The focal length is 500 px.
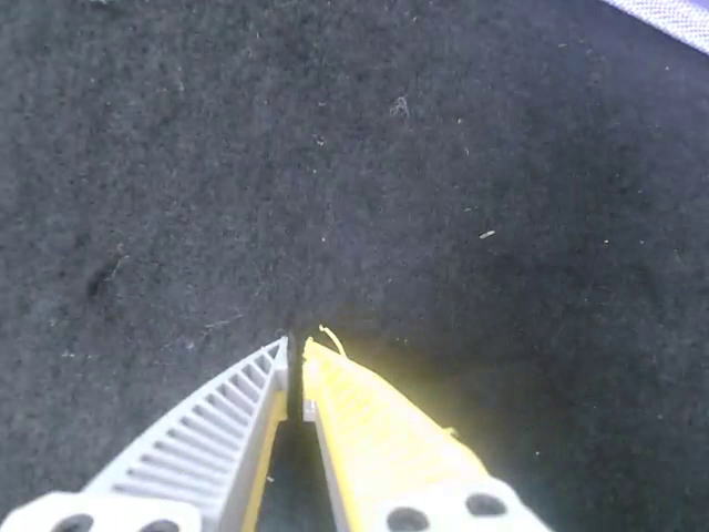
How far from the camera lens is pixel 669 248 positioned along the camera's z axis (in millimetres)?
132

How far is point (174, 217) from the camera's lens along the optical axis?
0.129 metres

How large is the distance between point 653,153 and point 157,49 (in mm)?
134

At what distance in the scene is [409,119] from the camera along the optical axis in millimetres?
131

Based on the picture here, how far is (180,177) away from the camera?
129mm

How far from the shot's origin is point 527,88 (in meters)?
0.131

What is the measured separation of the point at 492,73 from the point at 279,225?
0.222ft

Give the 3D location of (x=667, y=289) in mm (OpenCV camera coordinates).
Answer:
(87, 8, 135)

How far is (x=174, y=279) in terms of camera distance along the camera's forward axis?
12.8 cm

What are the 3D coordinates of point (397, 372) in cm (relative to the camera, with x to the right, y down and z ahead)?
(1.4, 2.9, 12.7)

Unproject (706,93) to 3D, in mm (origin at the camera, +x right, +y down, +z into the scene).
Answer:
(99, -45, 137)

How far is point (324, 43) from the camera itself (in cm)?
13.7

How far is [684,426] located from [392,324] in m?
0.084

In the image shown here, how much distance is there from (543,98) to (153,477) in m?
0.123

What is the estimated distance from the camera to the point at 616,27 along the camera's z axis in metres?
0.137

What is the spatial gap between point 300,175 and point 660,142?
96mm

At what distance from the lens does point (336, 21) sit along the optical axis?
13.8 centimetres

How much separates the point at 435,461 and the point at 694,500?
97 millimetres
